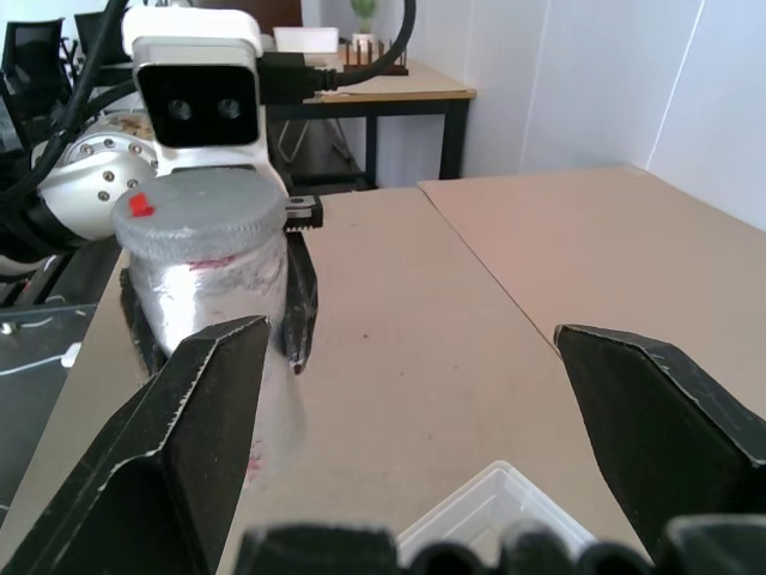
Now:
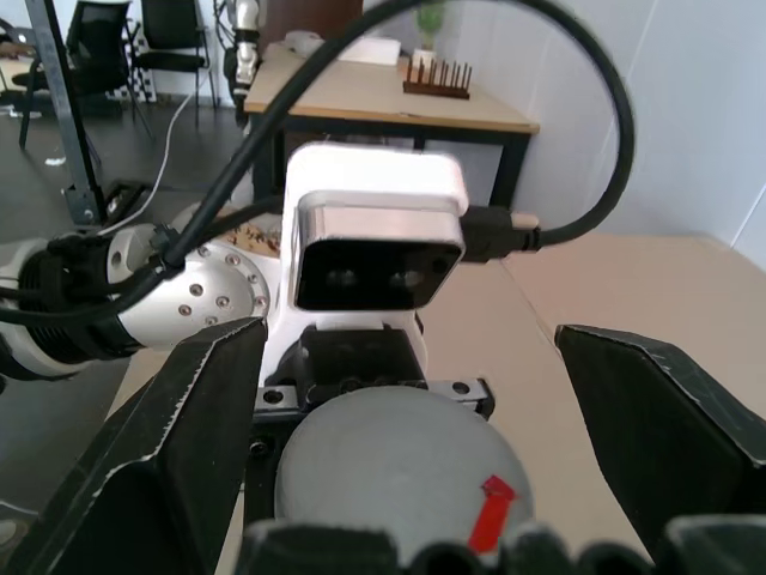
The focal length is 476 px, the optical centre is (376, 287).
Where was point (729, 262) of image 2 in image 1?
[646, 182]
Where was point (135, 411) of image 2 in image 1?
on the gripper
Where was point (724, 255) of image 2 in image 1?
[642, 177]
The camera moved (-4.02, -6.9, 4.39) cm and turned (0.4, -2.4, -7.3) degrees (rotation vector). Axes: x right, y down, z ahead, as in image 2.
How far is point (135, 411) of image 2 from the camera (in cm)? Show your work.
Match in image 1: it moves with the camera, so can't triangulate
Depth by eye ≈ 6.3 cm
